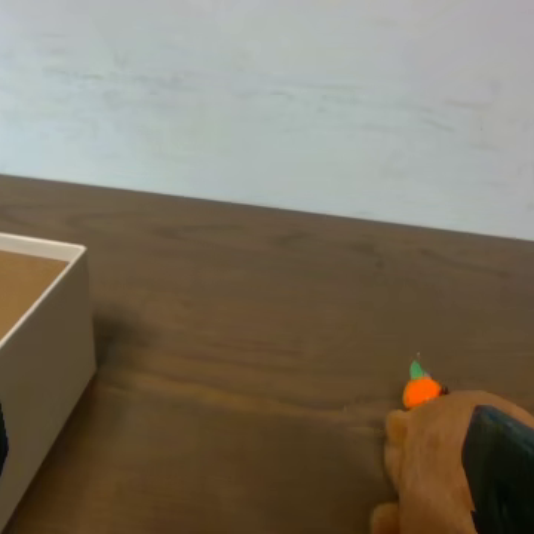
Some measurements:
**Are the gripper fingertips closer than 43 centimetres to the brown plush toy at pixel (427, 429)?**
Yes

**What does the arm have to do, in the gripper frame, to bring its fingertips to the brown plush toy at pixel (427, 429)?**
Right by 9.9 centimetres; down by 10.3 centimetres; forward by 11.2 centimetres

